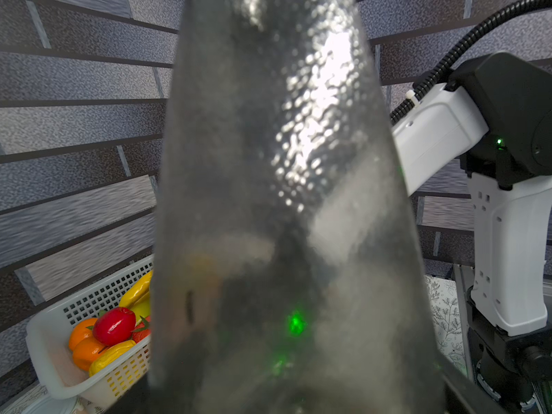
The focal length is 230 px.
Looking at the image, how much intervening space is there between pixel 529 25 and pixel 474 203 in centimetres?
41.6

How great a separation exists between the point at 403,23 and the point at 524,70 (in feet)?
1.474

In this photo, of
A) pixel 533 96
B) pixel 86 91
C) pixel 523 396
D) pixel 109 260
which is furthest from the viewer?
pixel 109 260

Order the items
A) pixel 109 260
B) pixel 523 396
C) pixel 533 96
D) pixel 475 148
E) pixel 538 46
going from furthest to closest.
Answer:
pixel 109 260 > pixel 538 46 > pixel 523 396 > pixel 475 148 > pixel 533 96

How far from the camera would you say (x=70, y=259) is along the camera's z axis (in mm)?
553

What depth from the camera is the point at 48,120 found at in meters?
0.507

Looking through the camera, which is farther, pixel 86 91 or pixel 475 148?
pixel 86 91

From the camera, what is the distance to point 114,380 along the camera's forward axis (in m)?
0.382

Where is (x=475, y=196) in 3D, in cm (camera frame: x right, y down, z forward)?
(23.6, -1.2, 25.2)

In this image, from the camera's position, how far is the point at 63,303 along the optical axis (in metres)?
0.524

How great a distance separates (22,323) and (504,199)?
0.802 m

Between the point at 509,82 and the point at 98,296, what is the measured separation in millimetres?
750

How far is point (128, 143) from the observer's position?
626 mm

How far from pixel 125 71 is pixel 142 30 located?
0.119 m

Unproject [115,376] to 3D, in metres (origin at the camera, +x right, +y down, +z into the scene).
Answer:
(-0.242, 0.243, 0.382)

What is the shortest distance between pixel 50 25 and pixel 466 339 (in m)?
0.977

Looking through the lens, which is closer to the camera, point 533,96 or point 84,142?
point 533,96

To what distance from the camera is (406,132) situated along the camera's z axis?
0.189 metres

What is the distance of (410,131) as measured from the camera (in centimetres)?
18.8

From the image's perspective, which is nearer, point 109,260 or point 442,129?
point 442,129

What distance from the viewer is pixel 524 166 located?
0.178 meters

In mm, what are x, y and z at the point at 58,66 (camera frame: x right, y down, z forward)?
(-432, -264, 512)

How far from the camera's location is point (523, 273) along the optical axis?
23.5cm
